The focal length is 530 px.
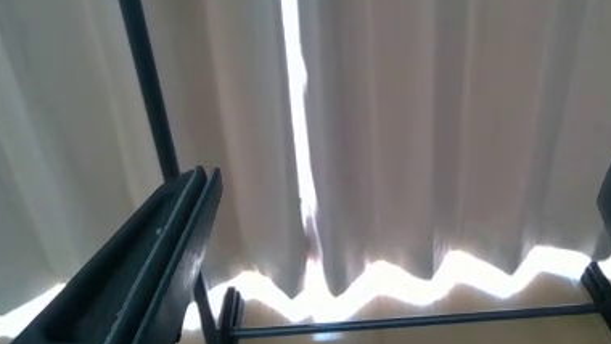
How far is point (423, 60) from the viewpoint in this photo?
0.815 metres

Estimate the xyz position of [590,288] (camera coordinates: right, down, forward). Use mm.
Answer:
(587, 239, 1009)

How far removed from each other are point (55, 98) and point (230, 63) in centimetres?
27.2

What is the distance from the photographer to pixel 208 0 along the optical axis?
0.822 metres

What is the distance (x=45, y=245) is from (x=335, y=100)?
64.2 cm

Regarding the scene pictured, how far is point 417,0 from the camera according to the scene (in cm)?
76.9

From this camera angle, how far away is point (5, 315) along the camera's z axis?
111.4 cm

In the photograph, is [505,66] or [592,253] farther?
[592,253]

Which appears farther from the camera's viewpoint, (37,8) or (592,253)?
(592,253)

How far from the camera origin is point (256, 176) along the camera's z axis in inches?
37.76

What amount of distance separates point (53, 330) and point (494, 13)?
798mm

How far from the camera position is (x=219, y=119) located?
932 mm

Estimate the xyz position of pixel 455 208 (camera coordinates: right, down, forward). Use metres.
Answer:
(0.292, 0.070, 0.997)

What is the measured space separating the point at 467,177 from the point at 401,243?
188 mm

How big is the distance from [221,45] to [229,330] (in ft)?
1.712

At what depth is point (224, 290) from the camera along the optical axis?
1095 millimetres

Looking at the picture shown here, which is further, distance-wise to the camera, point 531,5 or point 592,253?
point 592,253

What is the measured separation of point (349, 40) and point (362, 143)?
183 millimetres

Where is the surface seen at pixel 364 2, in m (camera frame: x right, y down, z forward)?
(0.088, -0.250, 0.786)

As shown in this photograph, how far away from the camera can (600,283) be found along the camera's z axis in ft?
3.282

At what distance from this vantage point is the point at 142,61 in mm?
627
